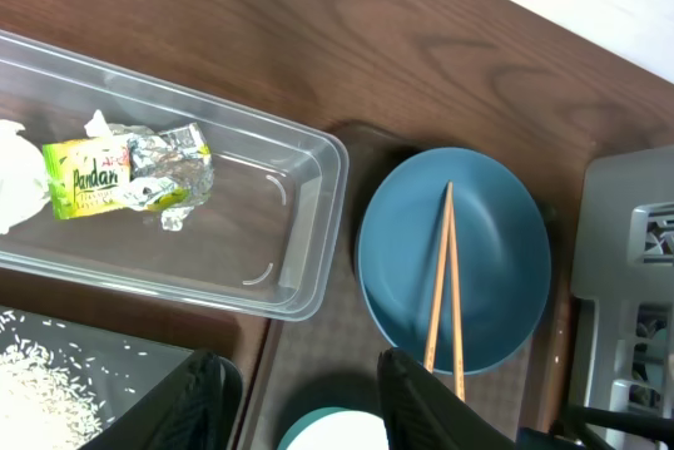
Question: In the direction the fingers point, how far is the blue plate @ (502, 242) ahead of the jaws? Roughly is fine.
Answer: Approximately 0.29 meters.

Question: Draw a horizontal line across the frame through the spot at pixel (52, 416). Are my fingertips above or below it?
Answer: Above.

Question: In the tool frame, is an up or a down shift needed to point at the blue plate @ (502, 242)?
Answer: Down.

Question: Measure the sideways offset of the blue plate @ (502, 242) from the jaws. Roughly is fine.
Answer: 0.21 meters right.

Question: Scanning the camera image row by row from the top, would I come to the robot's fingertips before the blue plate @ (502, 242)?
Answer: No.

